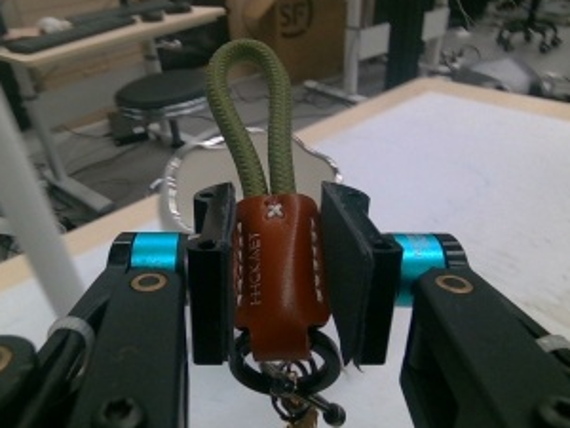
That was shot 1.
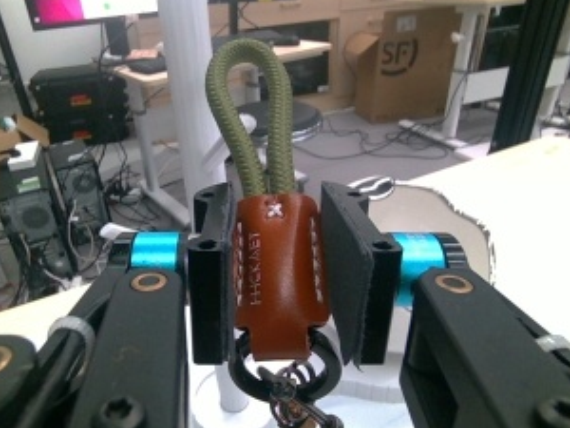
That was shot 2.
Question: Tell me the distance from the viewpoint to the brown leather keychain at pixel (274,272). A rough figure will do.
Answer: Approximately 86mm

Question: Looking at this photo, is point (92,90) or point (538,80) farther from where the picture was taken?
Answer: Point (92,90)

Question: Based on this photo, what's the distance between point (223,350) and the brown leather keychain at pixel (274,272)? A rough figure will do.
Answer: Approximately 19mm

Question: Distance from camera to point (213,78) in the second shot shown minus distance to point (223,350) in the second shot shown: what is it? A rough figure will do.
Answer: Approximately 40mm

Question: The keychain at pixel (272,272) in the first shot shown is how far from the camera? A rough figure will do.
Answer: Approximately 86mm

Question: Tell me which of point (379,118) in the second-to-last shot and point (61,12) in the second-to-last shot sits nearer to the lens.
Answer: Point (379,118) in the second-to-last shot

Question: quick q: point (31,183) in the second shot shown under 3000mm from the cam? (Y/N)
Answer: Y

